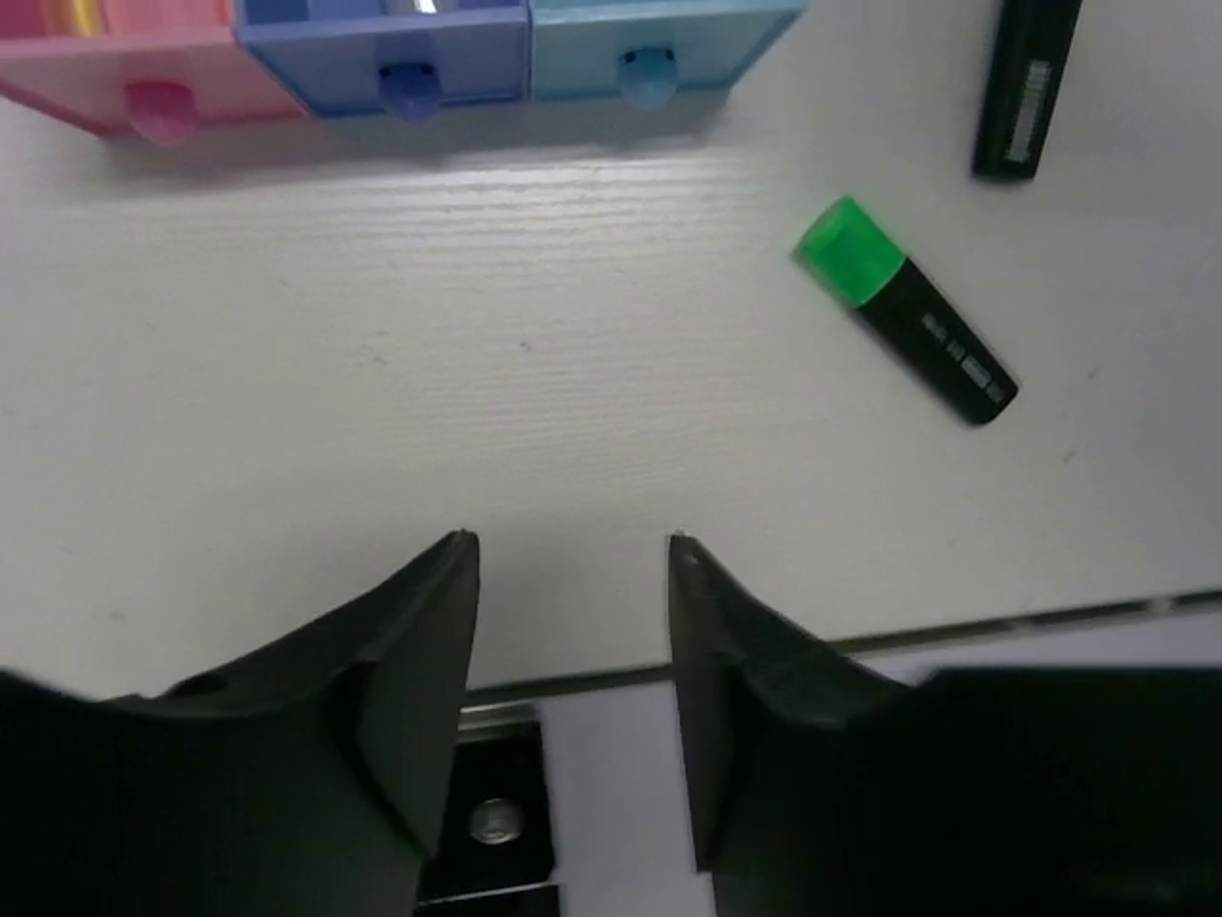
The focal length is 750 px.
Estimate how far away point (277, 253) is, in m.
0.265
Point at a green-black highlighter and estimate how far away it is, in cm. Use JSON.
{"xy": [867, 272], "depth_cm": 27.1}
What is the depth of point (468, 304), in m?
0.275
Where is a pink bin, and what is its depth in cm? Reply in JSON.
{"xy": [155, 67], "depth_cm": 19.9}
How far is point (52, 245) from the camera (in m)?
0.257
